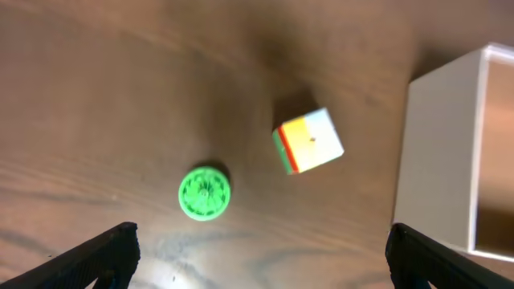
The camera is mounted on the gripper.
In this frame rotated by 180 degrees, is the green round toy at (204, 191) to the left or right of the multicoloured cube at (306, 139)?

Right

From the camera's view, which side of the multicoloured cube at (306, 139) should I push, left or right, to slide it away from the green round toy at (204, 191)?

Left

